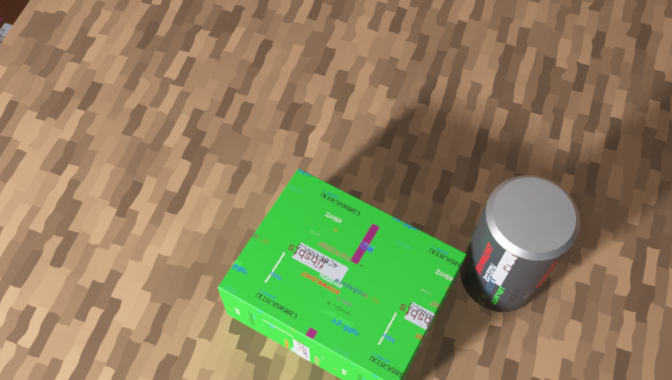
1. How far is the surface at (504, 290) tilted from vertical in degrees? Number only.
0
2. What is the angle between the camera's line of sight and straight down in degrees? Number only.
27
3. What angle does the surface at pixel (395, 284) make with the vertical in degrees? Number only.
90
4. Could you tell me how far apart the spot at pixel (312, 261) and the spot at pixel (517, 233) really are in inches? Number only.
6.0
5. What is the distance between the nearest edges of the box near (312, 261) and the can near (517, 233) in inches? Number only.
0.2
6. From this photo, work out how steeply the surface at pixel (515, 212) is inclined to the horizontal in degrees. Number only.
0
